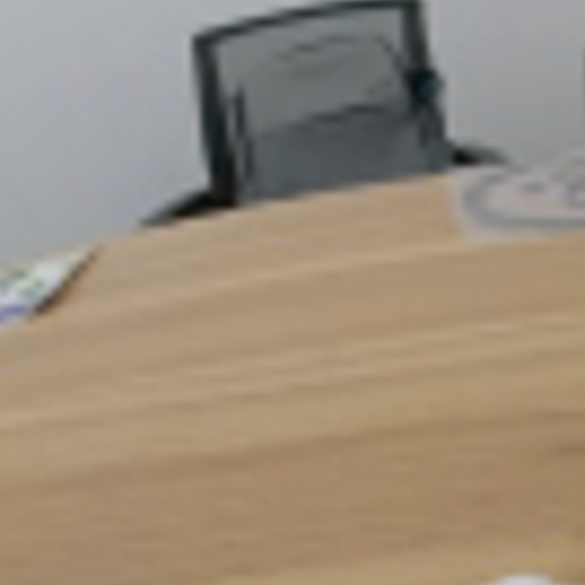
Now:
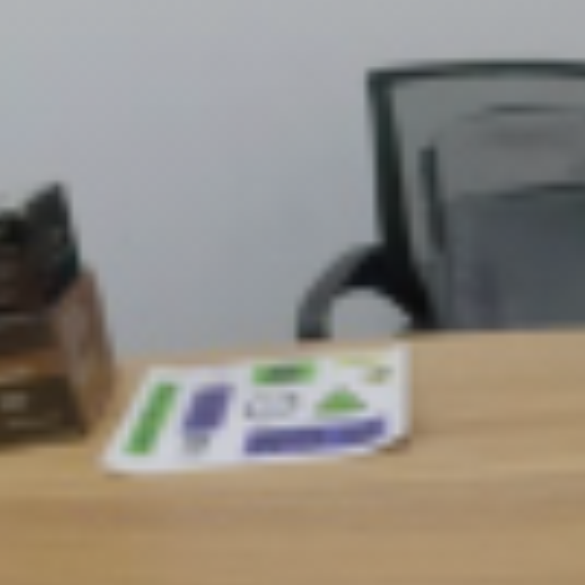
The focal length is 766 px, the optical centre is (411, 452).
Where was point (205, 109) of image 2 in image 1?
[78, 91]
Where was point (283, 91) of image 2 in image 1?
[144, 65]
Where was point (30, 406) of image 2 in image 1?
out of view
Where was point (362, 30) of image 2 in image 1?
out of view
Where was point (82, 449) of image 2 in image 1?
out of view
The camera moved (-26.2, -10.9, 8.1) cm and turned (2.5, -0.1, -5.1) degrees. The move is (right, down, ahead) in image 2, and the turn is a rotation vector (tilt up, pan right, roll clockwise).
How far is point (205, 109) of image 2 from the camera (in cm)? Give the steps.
Same point in image 1: (78, 91)
Lens distortion: too large to triangulate
Depth ≈ 148.7 cm
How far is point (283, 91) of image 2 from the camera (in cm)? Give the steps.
Same point in image 1: (144, 65)
Lens distortion: too large to triangulate
Depth ≈ 147.3 cm
